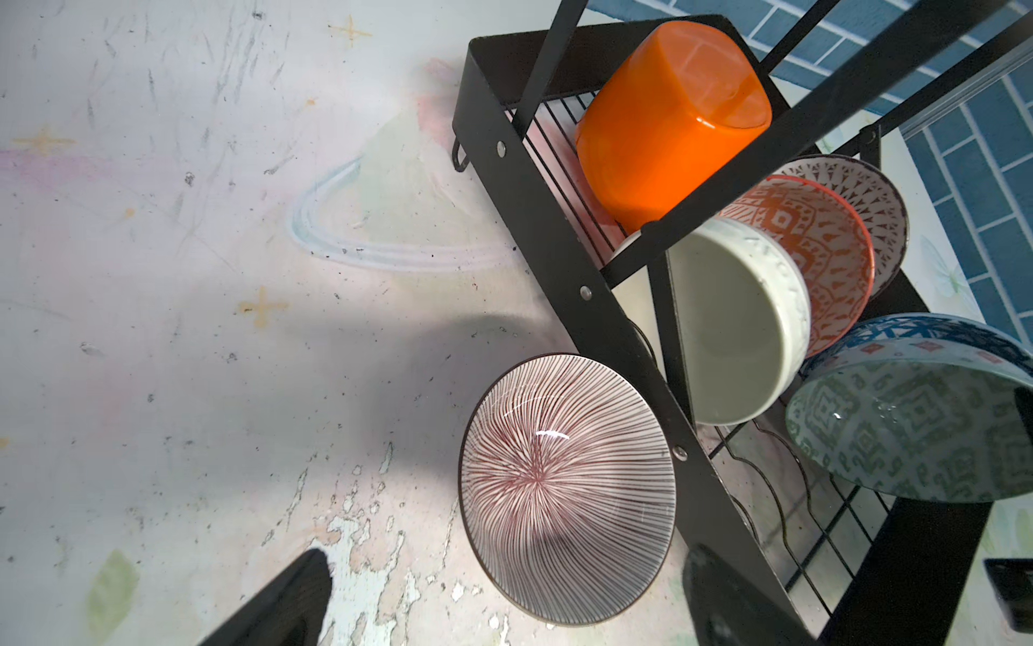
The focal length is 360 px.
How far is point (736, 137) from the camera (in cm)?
20.6
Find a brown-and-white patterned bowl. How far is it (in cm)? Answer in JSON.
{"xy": [565, 456], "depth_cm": 22.0}
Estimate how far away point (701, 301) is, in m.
0.18
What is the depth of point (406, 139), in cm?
26.7
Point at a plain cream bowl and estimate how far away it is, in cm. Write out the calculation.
Location: (740, 288)
Endpoints: (728, 219), (760, 413)
Size in the image = √((760 - 728)² + (413 - 219)²) = 197 px
Actual size ≈ 8.9 cm
Distance = focal length × actual size / size in the image = 360 × 8.9 / 197 = 16.3 cm
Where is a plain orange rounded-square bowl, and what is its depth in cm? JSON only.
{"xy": [679, 109], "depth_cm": 19.6}
